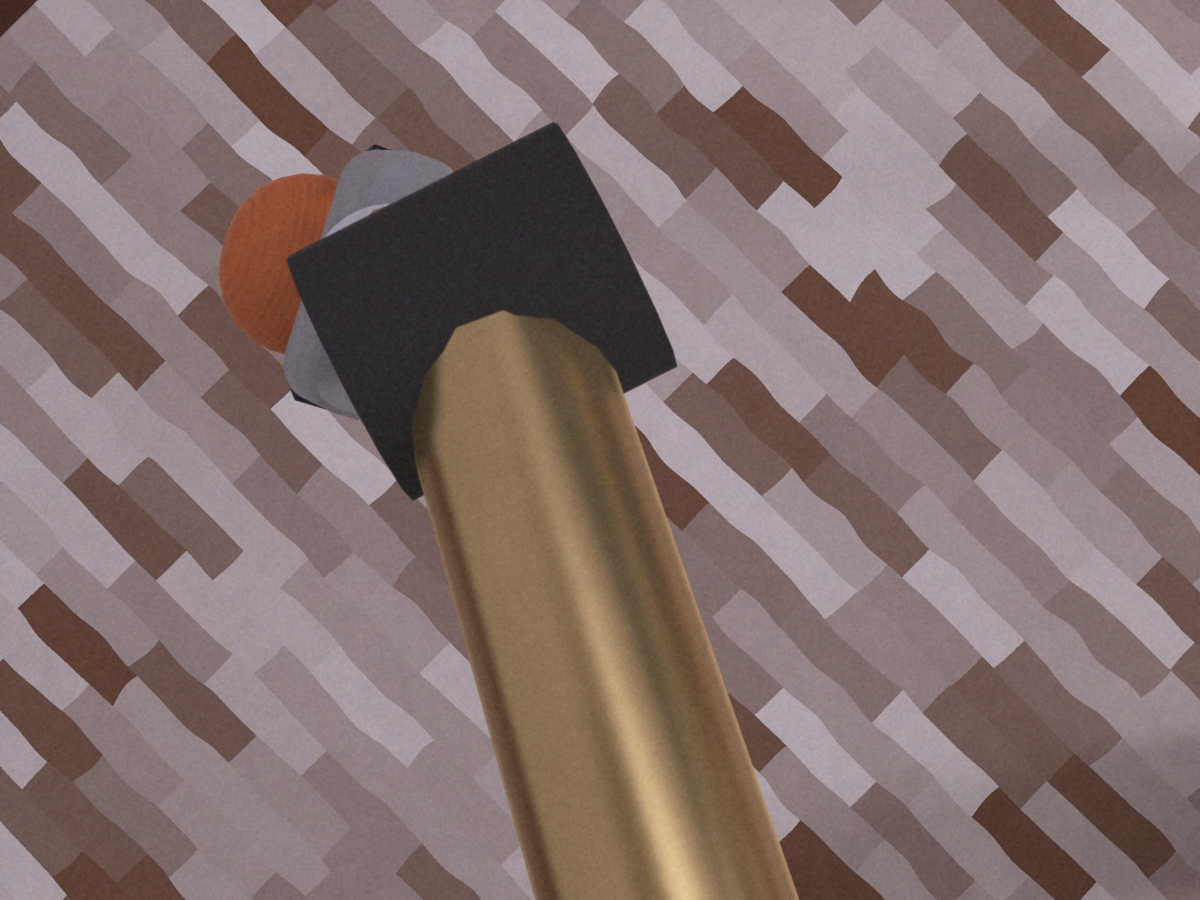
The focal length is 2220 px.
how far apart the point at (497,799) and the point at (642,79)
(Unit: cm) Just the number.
35.4
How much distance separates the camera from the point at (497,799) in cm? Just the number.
106.5
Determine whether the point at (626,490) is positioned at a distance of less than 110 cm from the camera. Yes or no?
yes
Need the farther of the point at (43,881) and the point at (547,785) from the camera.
point at (43,881)
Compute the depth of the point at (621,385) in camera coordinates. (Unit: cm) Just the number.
66.0
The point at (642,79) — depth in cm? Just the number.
107.6
